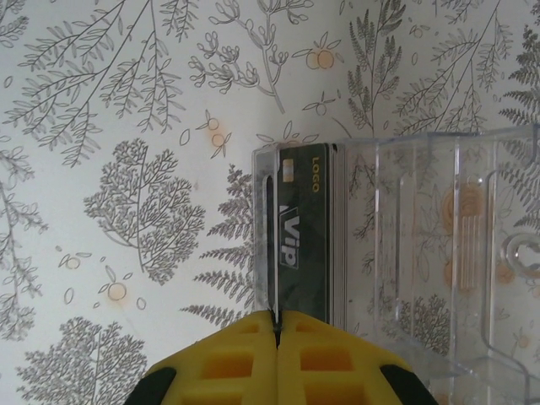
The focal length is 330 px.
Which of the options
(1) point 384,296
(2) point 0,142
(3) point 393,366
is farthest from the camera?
(1) point 384,296

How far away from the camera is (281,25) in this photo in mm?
185

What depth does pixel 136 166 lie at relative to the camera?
170 mm

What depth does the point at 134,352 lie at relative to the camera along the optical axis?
17.4cm

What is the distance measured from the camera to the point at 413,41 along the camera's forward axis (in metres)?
0.207

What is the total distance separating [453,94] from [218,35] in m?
0.156

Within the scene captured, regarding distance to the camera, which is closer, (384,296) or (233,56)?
(233,56)

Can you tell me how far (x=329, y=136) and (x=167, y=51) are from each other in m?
0.100

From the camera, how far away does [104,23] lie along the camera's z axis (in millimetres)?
162

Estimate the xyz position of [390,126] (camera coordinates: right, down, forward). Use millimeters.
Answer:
(74, -47, 206)

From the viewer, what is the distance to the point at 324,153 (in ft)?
0.448

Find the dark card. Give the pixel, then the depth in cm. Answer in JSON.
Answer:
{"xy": [299, 244], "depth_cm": 15.3}

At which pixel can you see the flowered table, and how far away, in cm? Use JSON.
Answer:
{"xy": [126, 84], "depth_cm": 16.6}

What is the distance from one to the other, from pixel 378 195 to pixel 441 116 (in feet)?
0.229

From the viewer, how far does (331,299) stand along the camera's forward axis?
13.9 centimetres

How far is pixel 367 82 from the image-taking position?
20.0 centimetres

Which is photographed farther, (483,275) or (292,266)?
(483,275)

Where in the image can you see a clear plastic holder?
(439, 253)

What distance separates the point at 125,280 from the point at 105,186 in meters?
0.050

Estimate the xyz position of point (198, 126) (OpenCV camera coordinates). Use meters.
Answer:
(-0.040, -0.040, 0.176)
